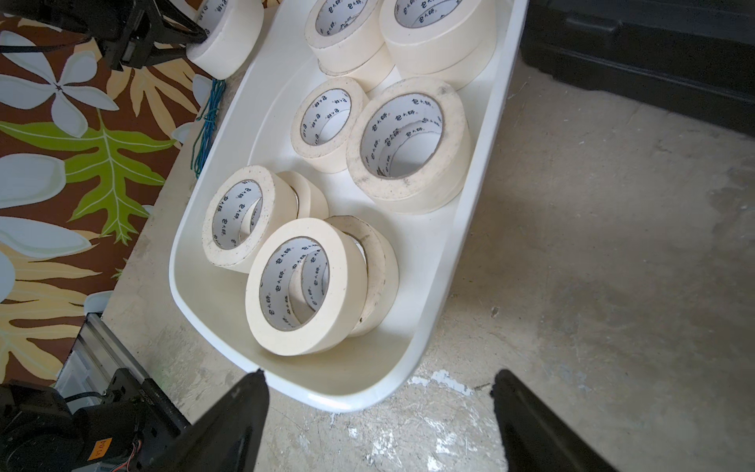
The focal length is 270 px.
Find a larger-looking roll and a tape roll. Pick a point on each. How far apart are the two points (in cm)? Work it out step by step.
Larger-looking roll: pixel (433, 32), depth ≈ 25.7 cm
Tape roll: pixel (331, 107), depth ≈ 38.1 cm
Gap across the image ≈ 12.0 cm
Depth gap = 38.1 − 25.7 = 12.4 cm
Distance = √(gap across the image² + depth gap²) = √(12.0² + 12.4²) = 17.3 cm
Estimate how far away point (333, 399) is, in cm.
17.6
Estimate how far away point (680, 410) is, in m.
0.171
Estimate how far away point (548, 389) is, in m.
0.202
